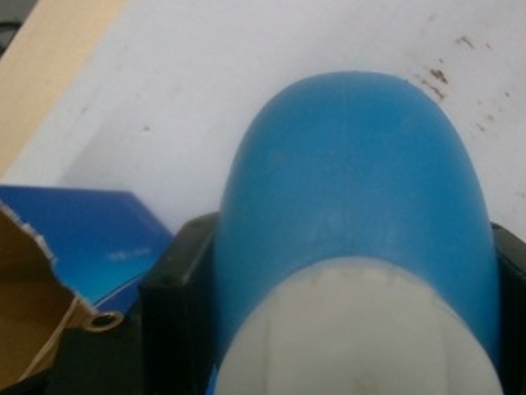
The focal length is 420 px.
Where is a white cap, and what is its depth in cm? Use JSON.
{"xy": [357, 376], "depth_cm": 5.6}
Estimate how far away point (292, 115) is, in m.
0.088
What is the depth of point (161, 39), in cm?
38.2
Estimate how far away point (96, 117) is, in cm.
40.1
